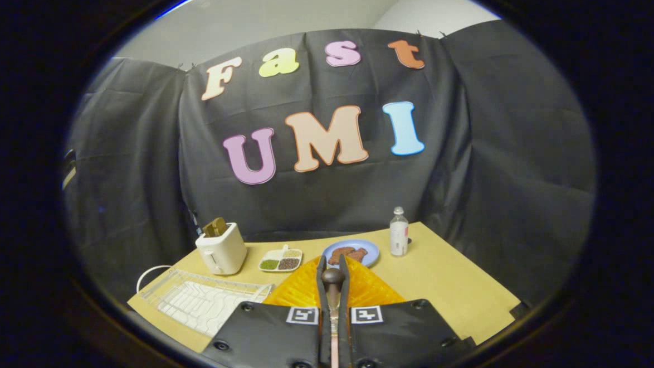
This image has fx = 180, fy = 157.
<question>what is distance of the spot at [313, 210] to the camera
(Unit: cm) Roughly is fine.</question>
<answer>91cm</answer>
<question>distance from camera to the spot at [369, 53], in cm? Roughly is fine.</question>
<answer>75cm</answer>
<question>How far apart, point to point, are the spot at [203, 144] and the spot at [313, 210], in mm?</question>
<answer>778mm</answer>
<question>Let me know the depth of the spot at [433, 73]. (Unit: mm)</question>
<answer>738mm</answer>
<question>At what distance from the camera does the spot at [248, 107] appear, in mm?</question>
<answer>832mm</answer>
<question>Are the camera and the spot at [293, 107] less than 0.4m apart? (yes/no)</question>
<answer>no</answer>
